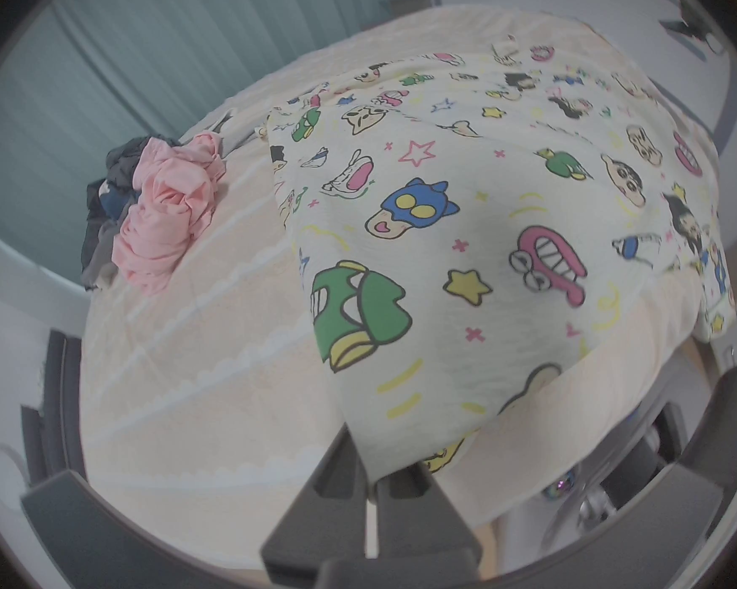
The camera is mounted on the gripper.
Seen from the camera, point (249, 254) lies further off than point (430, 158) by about 5.0 cm.
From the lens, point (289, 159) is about 21.1 cm away.
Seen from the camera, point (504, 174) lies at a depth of 11.1 cm.
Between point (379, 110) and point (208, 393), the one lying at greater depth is point (379, 110).
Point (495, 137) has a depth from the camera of 13.7 cm.
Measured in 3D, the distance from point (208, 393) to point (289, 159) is 24.3 cm.
